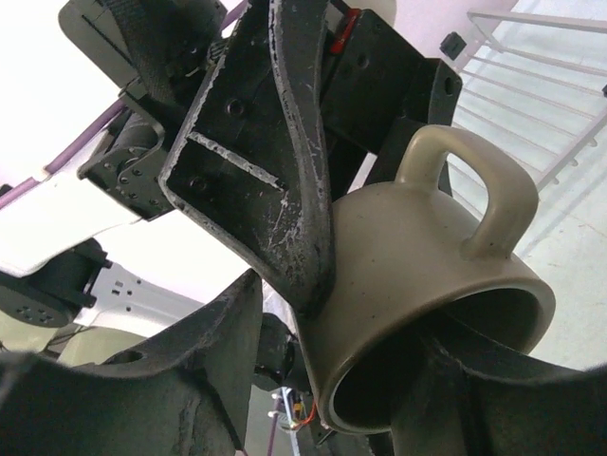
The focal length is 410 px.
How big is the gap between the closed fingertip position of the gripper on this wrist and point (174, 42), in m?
0.137

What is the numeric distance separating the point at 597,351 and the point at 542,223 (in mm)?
145

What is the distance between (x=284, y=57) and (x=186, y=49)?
107 millimetres

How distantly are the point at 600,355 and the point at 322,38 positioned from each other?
1.176 feet

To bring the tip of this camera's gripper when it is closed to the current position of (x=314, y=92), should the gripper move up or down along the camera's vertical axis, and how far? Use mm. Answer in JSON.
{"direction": "up", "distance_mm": 57}

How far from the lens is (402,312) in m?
0.085

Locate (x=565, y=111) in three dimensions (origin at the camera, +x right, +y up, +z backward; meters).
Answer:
(0.313, 0.138, -0.468)

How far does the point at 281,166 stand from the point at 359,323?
0.172ft

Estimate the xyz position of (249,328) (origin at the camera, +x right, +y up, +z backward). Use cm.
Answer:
(-1.5, -2.9, -11.7)

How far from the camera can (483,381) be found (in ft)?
0.167

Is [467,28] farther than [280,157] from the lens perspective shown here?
Yes

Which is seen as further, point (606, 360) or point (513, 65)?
point (513, 65)

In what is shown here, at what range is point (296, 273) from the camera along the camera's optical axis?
10.3cm

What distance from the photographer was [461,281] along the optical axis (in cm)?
8.4

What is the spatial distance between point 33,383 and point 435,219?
0.277ft

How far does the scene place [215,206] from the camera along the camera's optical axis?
13.3cm

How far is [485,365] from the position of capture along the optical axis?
0.214 feet

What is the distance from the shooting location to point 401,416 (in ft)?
0.328

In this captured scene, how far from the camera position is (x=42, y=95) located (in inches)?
24.74

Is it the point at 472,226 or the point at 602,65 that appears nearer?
the point at 472,226

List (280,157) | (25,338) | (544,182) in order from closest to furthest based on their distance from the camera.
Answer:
(280,157), (544,182), (25,338)

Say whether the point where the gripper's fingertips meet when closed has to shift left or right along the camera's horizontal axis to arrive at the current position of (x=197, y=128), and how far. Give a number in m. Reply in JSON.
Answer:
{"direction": "left", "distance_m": 0.040}

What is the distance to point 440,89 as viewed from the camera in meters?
0.177

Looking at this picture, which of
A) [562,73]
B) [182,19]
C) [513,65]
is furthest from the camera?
[513,65]

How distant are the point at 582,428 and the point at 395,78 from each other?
0.166 m

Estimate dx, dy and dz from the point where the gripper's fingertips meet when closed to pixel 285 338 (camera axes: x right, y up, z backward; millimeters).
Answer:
(-30, -132, -405)

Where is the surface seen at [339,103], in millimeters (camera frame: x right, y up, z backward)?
(15, 52, -170)
